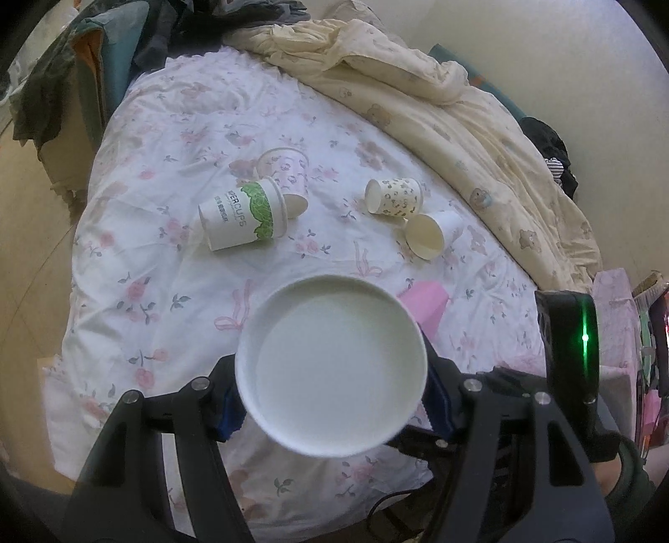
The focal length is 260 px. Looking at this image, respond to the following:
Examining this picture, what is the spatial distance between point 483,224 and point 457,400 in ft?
1.707

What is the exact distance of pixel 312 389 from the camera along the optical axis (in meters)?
0.062

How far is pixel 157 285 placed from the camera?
0.214 metres

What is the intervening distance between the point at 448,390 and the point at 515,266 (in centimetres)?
52.7

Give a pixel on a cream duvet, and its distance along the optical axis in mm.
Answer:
[439, 105], 598 mm

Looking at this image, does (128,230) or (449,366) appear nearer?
(449,366)

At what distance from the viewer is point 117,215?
0.198 meters

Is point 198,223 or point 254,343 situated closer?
point 254,343

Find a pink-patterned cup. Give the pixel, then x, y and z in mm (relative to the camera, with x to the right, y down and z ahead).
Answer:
[287, 167], at (-58, -118, 284)

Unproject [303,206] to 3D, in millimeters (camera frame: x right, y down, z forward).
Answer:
(-39, -74, 299)

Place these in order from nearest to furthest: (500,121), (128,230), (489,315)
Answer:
(128,230) < (489,315) < (500,121)

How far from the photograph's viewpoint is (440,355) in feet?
0.995

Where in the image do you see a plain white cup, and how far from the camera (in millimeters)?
[433,234], 349 millimeters

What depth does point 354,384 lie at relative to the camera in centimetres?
6.3

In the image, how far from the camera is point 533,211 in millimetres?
548

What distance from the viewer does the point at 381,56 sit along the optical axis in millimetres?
419

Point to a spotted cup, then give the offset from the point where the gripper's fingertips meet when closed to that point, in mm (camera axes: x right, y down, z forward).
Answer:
(393, 196), offset (83, -138, 225)

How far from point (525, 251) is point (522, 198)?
0.692 feet

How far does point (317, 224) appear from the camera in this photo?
0.333 m

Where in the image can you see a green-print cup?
(243, 215)

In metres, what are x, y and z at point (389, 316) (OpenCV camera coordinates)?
(0.015, 0.014, 0.073)

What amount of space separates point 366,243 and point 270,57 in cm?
60.6
